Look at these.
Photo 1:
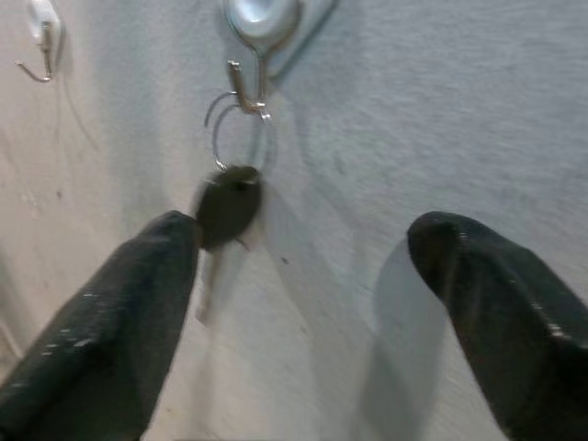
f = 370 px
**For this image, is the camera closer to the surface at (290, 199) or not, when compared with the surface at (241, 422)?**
Yes.

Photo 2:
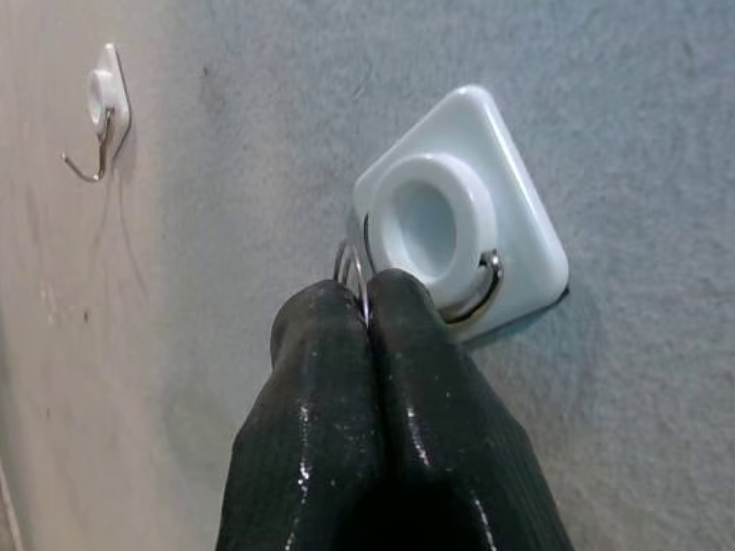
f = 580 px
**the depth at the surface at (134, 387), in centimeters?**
Looks like 31.0cm.

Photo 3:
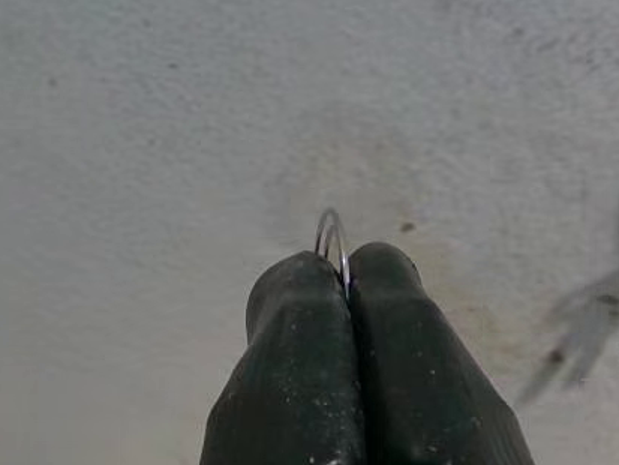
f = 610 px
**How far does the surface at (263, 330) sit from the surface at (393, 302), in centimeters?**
Roughly 1.7cm in a straight line.

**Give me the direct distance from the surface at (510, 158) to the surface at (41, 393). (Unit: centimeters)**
The distance is about 24.0cm.

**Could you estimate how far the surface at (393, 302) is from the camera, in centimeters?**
Close to 7.6cm.

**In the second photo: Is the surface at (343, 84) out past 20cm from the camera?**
No.

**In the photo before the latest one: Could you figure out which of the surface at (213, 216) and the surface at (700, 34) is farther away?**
That would be the surface at (213, 216).

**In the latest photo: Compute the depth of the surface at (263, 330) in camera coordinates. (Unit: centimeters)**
Estimated at 7.3cm.

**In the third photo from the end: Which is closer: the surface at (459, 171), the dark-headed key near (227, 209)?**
That's the surface at (459, 171).

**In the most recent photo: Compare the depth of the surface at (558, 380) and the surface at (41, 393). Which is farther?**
That's the surface at (41, 393).

